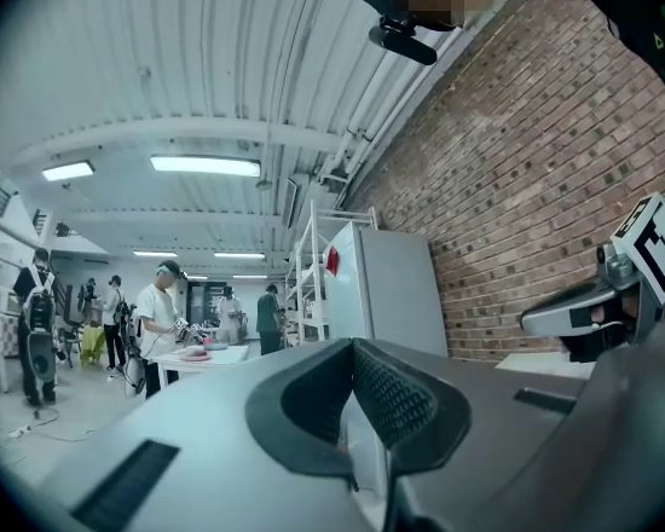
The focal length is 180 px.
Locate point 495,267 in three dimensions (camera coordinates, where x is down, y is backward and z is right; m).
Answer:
(0.028, -0.731, 0.825)

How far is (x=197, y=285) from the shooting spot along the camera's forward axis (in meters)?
4.071

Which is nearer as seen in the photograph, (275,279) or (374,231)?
(374,231)

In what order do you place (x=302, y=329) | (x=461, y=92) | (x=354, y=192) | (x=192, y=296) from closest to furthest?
(x=461, y=92) → (x=302, y=329) → (x=354, y=192) → (x=192, y=296)

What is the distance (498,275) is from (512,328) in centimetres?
27.6

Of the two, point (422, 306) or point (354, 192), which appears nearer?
point (422, 306)

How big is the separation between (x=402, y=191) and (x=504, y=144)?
0.908m

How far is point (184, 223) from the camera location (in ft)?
10.284

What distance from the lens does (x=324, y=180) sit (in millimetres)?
2237

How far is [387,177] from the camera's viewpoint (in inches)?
64.39

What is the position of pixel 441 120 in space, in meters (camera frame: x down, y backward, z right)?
(-1.028, -0.920, 0.764)

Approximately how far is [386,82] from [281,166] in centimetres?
172.2

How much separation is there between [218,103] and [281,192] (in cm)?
172.0

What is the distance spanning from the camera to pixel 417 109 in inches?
43.98

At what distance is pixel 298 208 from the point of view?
9.676ft

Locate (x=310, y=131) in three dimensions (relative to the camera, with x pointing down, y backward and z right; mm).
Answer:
(-1488, -1718, -276)

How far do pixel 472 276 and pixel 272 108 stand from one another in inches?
88.77

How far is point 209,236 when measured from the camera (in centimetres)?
379.1

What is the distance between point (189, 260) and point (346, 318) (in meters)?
4.725

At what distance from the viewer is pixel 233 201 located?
302.9 centimetres

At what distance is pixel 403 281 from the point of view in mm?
967

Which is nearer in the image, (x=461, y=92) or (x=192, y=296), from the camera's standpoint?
(x=461, y=92)

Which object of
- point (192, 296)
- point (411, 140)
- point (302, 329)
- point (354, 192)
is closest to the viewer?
point (411, 140)
